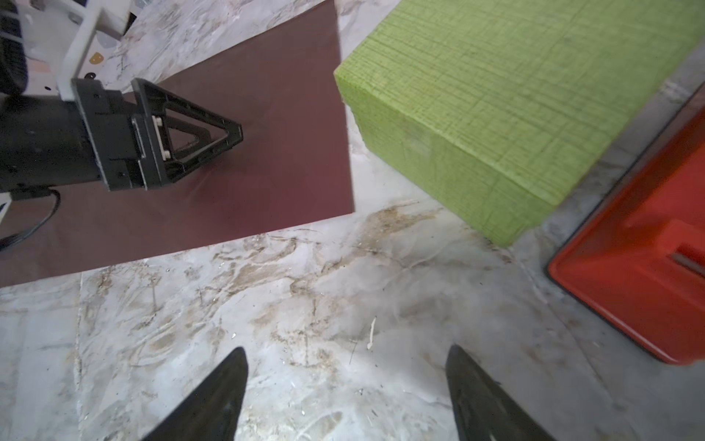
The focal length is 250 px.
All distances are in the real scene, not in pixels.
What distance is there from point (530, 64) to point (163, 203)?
1.096ft

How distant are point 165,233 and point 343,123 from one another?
212 millimetres

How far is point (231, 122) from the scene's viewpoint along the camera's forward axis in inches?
8.57

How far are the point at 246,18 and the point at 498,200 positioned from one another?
1.370 ft

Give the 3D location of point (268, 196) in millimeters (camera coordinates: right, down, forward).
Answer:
(-74, -19, 231)

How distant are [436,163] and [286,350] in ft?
0.51

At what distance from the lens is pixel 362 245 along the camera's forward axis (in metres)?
0.19

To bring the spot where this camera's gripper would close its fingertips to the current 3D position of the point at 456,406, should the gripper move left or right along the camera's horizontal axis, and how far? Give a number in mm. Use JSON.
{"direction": "right", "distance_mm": 39}

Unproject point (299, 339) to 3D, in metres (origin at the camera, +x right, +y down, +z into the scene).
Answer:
(-0.035, 0.082, 0.178)

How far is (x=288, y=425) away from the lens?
161 millimetres

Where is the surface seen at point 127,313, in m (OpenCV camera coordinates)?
(-0.211, 0.086, 0.236)

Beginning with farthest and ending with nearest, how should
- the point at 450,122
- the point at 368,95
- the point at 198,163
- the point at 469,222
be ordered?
the point at 198,163 > the point at 469,222 > the point at 368,95 > the point at 450,122

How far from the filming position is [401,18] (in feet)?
0.47

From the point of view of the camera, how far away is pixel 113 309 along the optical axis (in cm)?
24.4

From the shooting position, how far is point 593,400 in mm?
122

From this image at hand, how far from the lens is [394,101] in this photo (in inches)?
4.97

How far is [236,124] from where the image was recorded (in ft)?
0.73

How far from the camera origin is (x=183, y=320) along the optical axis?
21.4cm

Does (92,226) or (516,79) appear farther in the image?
(92,226)

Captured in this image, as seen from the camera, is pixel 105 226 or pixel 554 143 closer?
pixel 554 143

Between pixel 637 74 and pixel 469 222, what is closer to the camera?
pixel 637 74

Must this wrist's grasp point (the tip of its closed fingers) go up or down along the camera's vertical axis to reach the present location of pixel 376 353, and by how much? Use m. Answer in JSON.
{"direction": "down", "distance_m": 0.031}

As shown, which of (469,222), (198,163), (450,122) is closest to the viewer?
(450,122)

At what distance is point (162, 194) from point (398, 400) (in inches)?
11.92

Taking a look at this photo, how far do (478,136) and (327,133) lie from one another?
0.509ft

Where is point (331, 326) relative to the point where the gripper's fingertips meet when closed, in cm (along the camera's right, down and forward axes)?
(-1.1, 2.1, 7.9)

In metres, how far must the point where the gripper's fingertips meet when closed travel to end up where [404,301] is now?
0.08
